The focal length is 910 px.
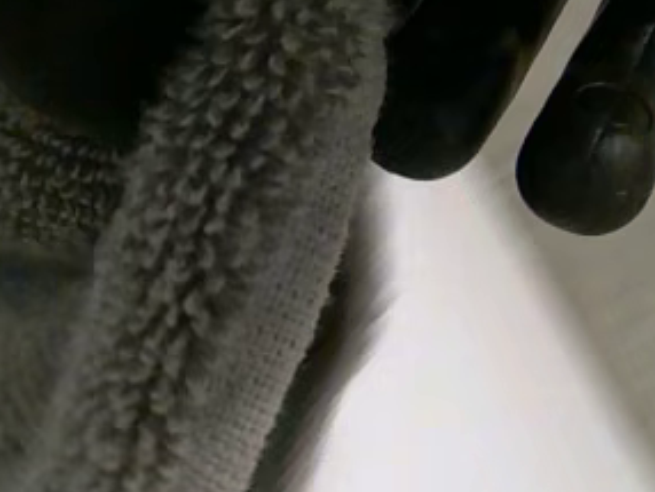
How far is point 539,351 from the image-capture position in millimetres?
594

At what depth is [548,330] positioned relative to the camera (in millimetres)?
627

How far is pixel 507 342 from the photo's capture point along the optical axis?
557 mm

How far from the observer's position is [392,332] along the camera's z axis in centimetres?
44.3

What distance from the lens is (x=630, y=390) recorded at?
2.090 feet

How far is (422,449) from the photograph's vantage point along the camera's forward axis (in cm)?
40.0

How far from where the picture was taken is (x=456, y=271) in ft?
1.843

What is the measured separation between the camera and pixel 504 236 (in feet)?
2.222

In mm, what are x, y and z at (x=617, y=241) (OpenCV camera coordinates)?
(207, -3, 650)

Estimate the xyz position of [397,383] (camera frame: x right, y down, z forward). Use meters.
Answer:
(0.032, 0.063, 0.417)

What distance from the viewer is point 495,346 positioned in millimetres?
541

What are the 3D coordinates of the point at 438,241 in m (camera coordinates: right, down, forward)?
(0.069, -0.003, 0.566)
